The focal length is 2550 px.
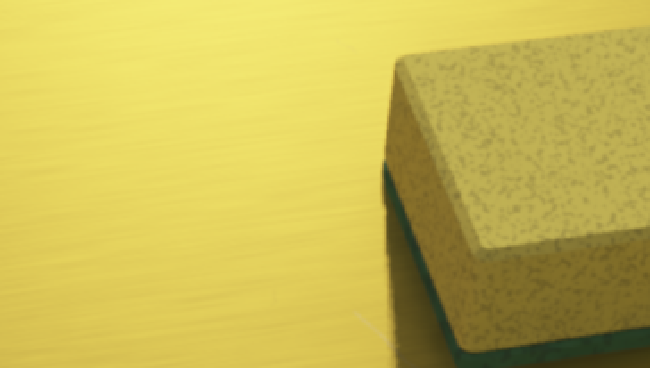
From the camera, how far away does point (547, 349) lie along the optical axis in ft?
1.875

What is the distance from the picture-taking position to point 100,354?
568 mm

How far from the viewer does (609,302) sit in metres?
0.566

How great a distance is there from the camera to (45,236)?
0.593 m

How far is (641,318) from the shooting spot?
22.54 inches

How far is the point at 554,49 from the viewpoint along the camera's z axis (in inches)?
23.42

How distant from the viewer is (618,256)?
555 millimetres

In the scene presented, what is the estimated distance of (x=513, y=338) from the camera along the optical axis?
56.6cm

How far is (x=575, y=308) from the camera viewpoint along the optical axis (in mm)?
564
